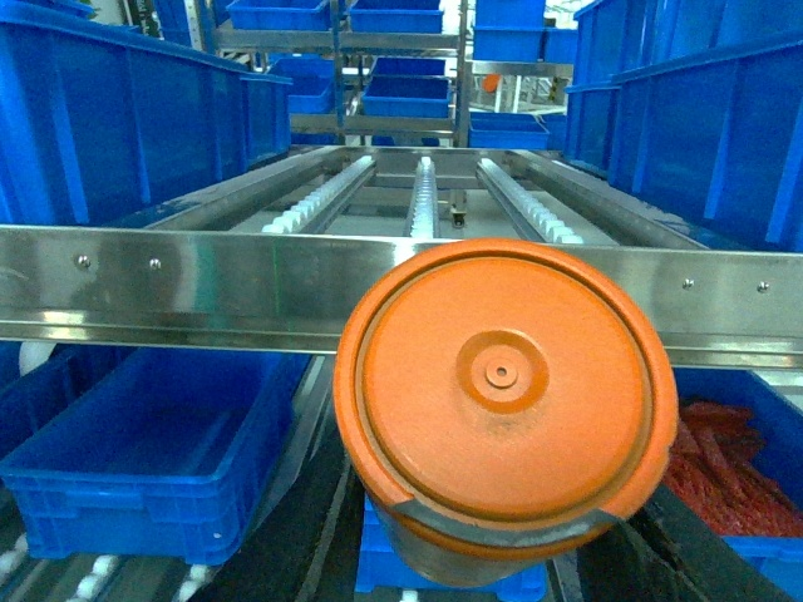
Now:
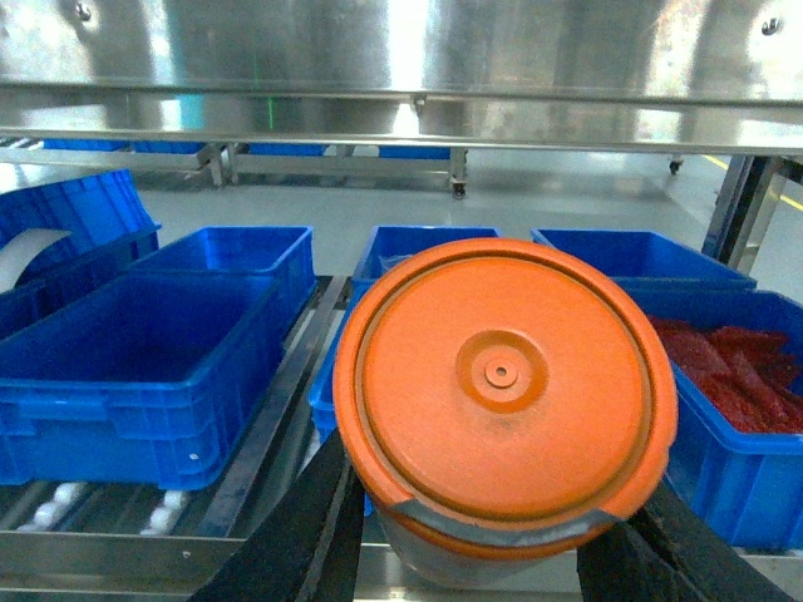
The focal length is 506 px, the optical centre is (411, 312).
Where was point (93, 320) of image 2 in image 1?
[120, 390]
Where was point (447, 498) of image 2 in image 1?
moved
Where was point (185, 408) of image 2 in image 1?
[211, 497]
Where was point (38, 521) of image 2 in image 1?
[81, 594]
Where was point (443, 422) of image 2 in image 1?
moved
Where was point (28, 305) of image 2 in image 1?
[60, 372]
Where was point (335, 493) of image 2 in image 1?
on the gripper
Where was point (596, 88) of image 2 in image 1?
hidden
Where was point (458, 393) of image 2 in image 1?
moved
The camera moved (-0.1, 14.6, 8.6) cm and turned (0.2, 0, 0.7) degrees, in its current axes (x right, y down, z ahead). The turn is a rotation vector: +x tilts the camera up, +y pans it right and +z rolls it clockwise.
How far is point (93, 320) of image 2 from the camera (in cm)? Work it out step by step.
Same point in image 1: (120, 390)
Lens distortion: small
Corrected for the turn = (120, 390) rotated by (-0.2, 0, -0.7) degrees = (121, 395)
Parallax in y = 395 − 320 = 75 px
Pixels from centre = 395 − 312 = 83 px
Depth = (focal length × move down − pixels from centre × move ahead) / parallax = (506 × 14.6 − 83 × 8.6) / 75 = (7387.6 − 713.8) / 75 = 6673.8 / 75 = 89.0 cm
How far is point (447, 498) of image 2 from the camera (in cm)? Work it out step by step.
Same point in image 1: it moved, so can't triangulate
Depth by eye ≈ 6.4 cm
